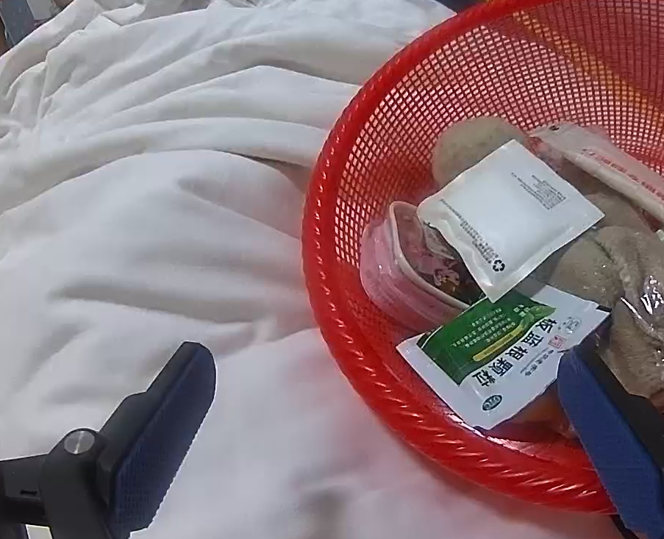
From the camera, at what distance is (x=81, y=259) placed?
0.229 m

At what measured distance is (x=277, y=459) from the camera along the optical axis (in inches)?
6.88

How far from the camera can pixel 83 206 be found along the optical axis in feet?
0.867

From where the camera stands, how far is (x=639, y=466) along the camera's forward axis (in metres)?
0.064

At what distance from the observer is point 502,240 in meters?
0.218

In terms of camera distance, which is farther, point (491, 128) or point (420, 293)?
point (491, 128)

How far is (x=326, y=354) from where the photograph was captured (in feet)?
0.750

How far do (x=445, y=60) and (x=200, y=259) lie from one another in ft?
0.692

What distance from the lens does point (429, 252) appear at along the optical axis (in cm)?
23.1

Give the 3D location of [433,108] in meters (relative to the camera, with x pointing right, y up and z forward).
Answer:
(0.069, 0.110, 0.291)

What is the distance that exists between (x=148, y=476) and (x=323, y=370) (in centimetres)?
14.7

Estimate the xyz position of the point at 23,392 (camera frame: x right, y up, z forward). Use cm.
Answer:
(-16.6, -6.9, 19.5)

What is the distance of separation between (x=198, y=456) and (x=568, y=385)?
0.141 metres

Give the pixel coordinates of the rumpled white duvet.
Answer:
[85, 168]

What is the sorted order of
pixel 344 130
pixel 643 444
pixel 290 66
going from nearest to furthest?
pixel 643 444, pixel 344 130, pixel 290 66

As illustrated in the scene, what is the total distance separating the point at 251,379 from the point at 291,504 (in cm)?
6.5

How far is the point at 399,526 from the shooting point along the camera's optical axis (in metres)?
0.152

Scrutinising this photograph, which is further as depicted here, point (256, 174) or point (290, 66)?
point (290, 66)
